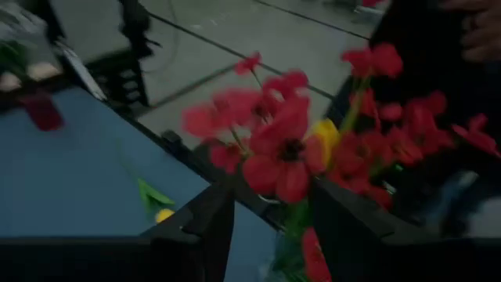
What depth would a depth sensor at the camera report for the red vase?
587mm.
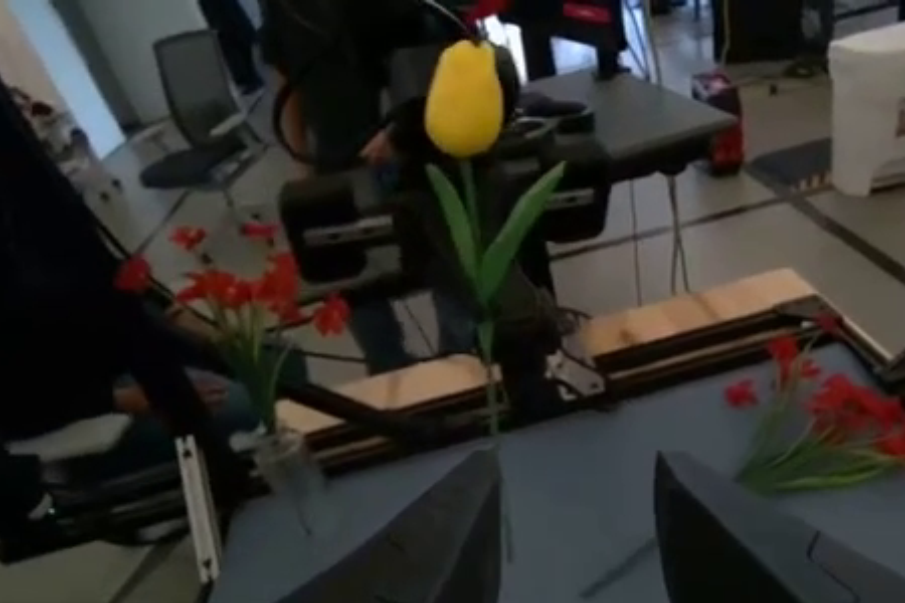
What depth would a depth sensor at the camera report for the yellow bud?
305mm.
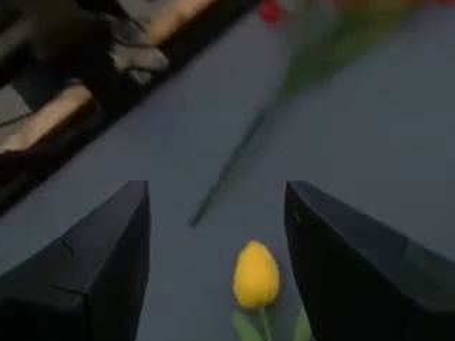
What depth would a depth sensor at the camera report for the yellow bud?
331mm.
